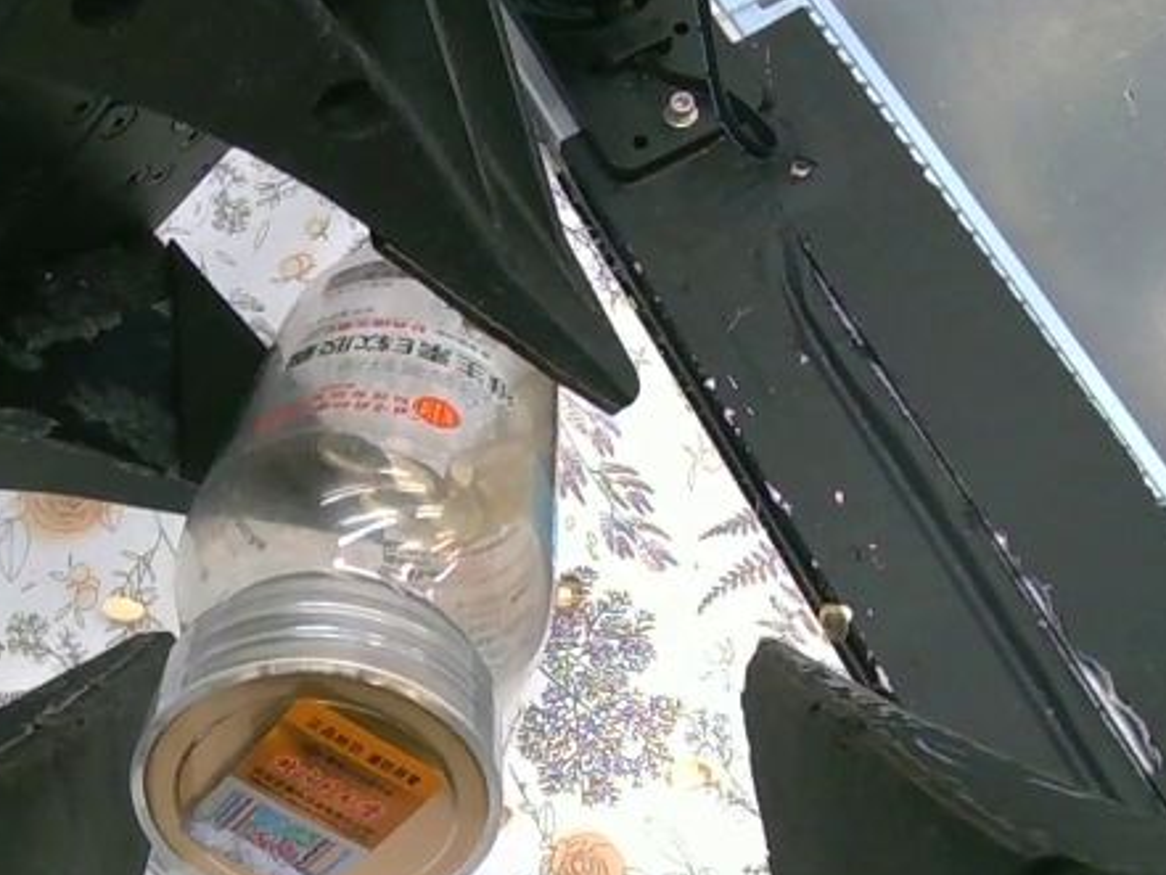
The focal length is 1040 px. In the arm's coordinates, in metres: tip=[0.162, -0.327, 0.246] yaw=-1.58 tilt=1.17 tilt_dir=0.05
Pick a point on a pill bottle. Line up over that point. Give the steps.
Pill bottle: pixel (368, 535)
Where the gripper would land: (455, 666)
Error right in the image ≈ -0.006 m
Error up in the image ≈ 0.010 m
Image right, in the arm's axes = (cos(yaw), sin(yaw)) = (cos(-1.58), sin(-1.58)) = (-0.009, -1.000)
Image up, in the arm's axes = (-sin(yaw), cos(yaw)) = (1.000, -0.009)
Move = error right × image right + error up × image up = -0.006 × (-0.009, -1.000) + 0.010 × (1.000, -0.009) = (0.010, 0.006) m
Goal = tip + move = (0.162, -0.327) + (0.010, 0.006) = (0.172, -0.321) m
Length of the move = √(0.010² + 0.006²) = 0.012 m
Lined up before moving (within 0.02 m)? 0.012 < 0.02, so yes
